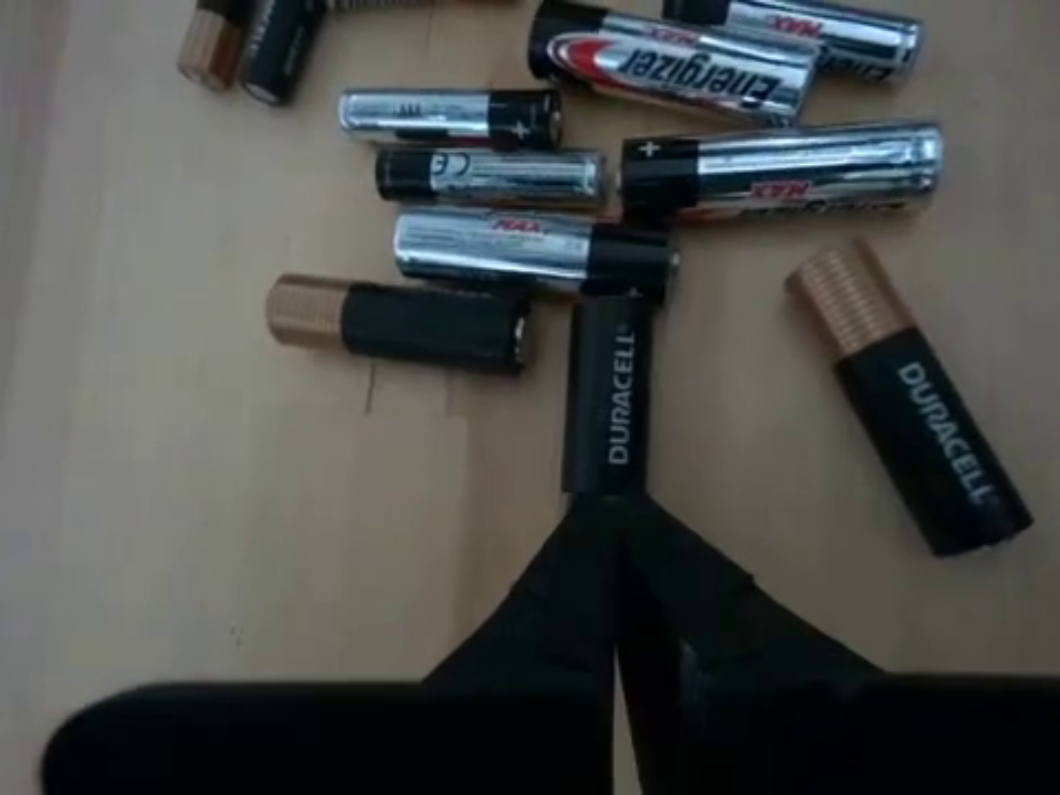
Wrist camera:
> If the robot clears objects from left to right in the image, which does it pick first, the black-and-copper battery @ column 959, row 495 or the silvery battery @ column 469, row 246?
The silvery battery
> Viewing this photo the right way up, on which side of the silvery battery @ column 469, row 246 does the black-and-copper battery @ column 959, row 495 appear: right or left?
Right
